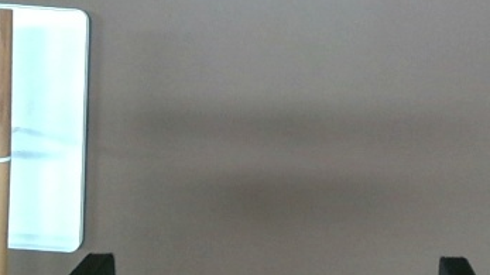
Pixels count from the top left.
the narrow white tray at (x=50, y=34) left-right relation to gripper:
left
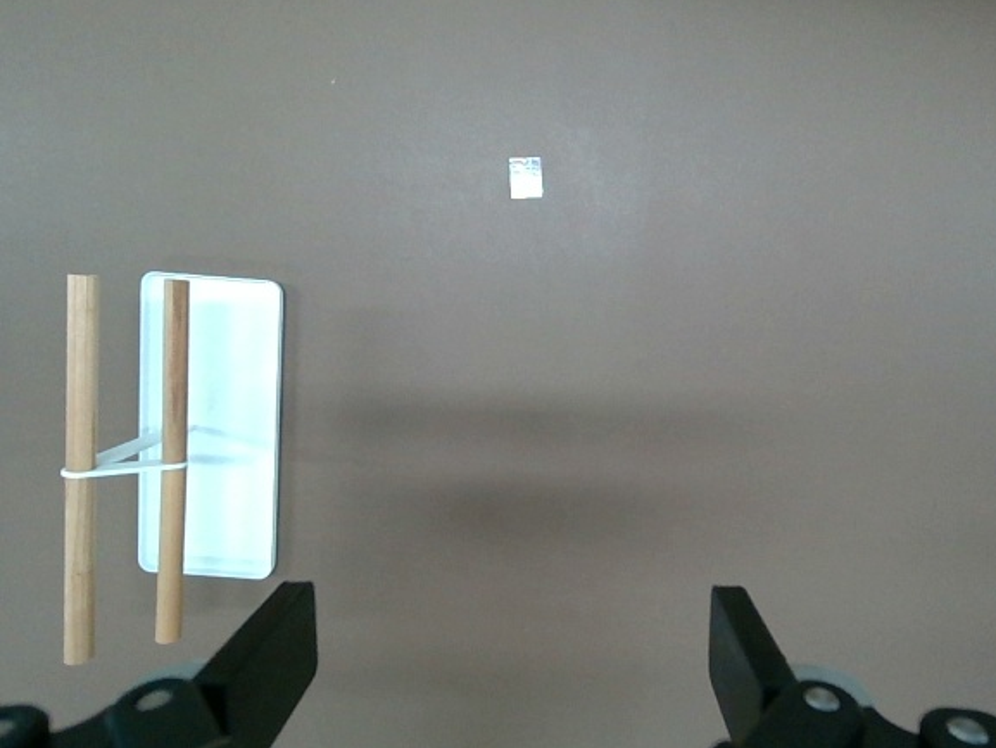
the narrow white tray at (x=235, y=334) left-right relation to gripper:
left
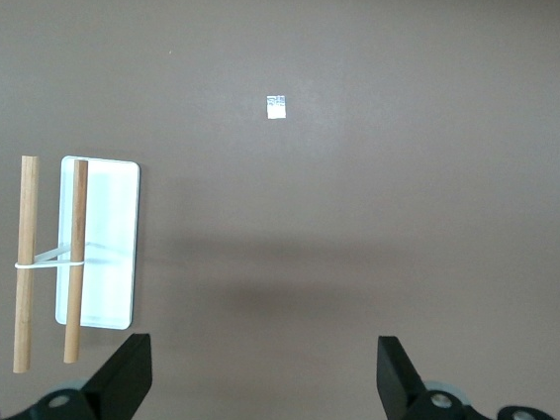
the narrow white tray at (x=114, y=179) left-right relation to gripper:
left
